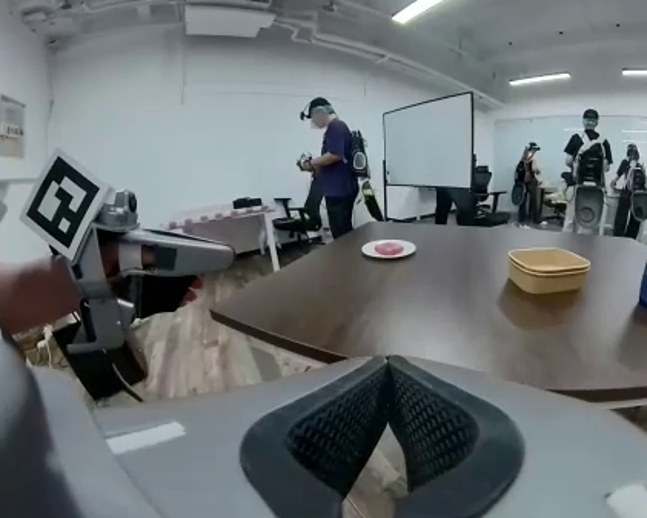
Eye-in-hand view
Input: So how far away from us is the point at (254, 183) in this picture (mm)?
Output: 2982 mm.
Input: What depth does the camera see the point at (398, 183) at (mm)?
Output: 2630 mm.
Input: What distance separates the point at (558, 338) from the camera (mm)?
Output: 211 mm.
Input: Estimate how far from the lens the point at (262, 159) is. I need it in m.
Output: 2.93 m.
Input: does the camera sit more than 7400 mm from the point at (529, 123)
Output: No.
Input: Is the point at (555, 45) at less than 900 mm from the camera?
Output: No.
